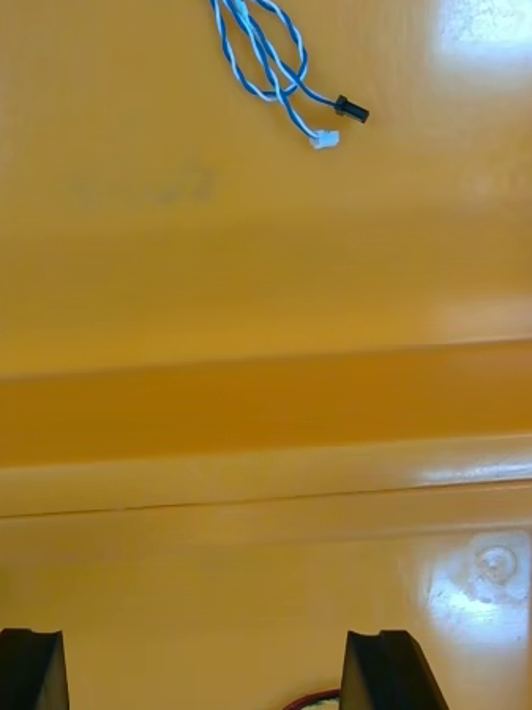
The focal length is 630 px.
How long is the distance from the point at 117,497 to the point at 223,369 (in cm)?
6.9

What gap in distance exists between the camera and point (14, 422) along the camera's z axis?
0.19 m

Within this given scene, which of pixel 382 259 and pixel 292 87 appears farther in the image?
pixel 382 259

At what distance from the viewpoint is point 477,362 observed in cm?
22.2

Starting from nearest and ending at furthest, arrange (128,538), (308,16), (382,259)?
(128,538), (308,16), (382,259)

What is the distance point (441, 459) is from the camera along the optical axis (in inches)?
6.94

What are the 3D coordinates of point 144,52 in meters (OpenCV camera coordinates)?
(-0.039, -0.097, 0.195)

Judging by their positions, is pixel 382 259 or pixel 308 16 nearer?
pixel 308 16

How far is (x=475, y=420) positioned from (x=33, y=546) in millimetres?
132

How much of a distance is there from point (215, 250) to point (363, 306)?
0.187 ft

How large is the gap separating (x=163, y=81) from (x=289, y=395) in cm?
11.0

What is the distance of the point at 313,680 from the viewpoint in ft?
0.91

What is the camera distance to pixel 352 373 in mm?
218

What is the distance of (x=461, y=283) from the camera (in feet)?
0.75

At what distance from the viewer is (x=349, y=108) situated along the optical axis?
19.9cm

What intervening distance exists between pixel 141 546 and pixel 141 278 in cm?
9.2

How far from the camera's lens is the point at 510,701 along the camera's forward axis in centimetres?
28.9

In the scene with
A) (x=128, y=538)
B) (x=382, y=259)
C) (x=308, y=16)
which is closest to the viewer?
(x=128, y=538)

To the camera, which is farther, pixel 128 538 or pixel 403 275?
pixel 403 275

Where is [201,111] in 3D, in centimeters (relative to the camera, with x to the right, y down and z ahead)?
(-2.1, -8.0, 20.2)

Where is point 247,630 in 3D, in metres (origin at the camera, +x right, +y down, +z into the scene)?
(-0.008, 0.117, 0.266)

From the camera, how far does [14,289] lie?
21.5 cm

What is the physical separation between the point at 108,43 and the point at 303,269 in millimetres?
98
